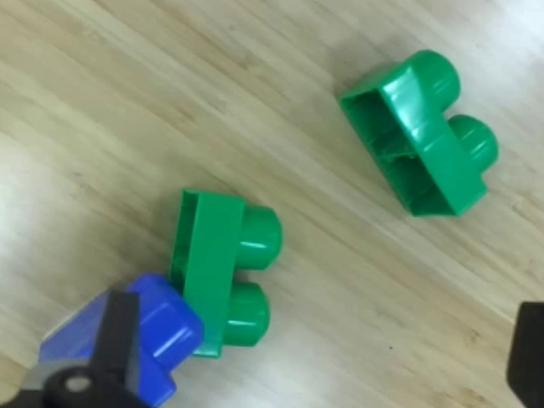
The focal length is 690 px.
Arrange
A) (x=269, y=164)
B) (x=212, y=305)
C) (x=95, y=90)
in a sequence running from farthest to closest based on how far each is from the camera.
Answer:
1. (x=269, y=164)
2. (x=95, y=90)
3. (x=212, y=305)

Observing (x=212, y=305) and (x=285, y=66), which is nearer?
(x=212, y=305)

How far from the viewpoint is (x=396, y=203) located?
306 millimetres

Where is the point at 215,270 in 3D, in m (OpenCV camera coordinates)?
(-0.021, 0.024, 0.250)

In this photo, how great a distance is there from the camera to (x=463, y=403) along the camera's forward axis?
323 mm

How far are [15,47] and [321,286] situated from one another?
6.23 inches

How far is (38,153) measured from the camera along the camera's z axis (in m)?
0.264

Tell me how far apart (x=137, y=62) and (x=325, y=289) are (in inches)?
4.86

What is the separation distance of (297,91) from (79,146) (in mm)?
92

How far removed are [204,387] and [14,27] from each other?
165mm

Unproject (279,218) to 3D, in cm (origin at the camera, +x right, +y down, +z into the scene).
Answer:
(0.3, 0.6, 26.9)

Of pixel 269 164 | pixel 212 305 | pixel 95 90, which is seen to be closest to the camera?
pixel 212 305

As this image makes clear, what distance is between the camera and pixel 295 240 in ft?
0.967

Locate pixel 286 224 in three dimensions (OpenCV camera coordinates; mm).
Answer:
(6, 9, 293)

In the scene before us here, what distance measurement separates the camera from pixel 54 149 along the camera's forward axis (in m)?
0.266

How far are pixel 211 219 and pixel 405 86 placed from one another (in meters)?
0.090

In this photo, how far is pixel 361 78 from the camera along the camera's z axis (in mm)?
298

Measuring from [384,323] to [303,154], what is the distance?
3.31 inches

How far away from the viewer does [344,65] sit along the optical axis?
29.5cm

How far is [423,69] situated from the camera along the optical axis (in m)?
0.277

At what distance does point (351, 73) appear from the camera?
0.297 metres

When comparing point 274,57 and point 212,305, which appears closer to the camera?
point 212,305

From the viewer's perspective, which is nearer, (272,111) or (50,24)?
(50,24)
